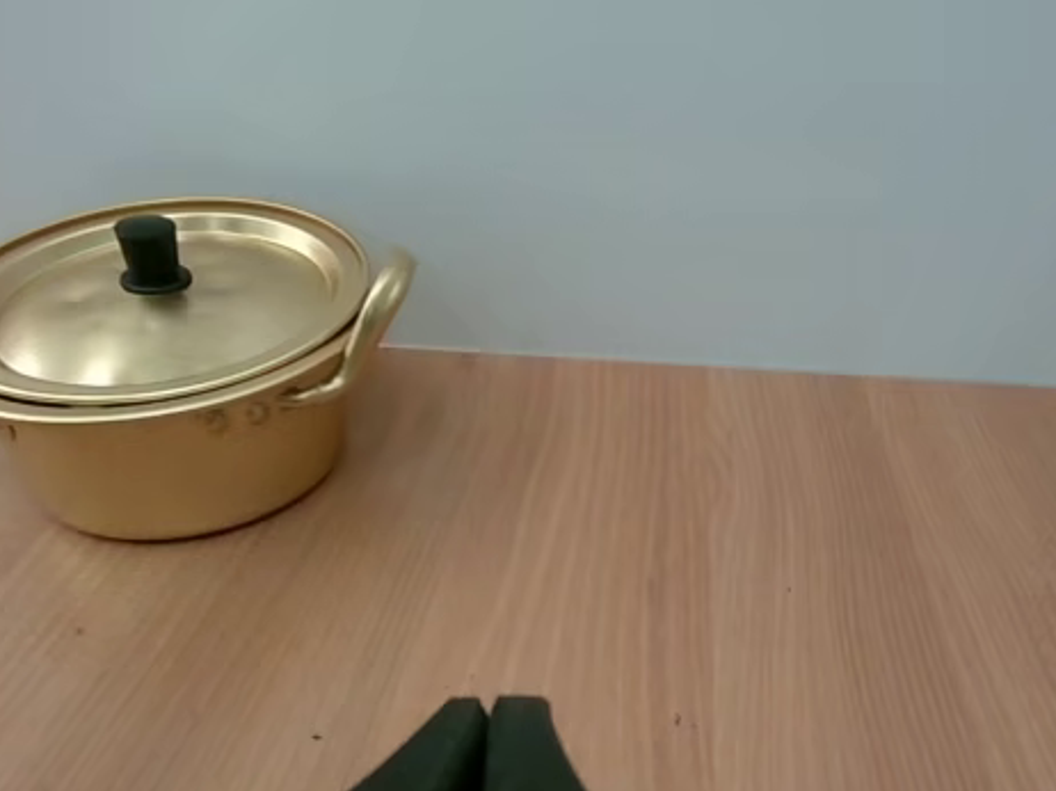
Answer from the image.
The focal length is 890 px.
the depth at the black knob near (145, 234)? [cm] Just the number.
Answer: 34
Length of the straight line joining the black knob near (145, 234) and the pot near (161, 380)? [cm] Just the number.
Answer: 7
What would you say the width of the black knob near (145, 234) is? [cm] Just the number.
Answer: 2
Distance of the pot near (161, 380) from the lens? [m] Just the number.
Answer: 0.31
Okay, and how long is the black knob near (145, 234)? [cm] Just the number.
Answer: 3
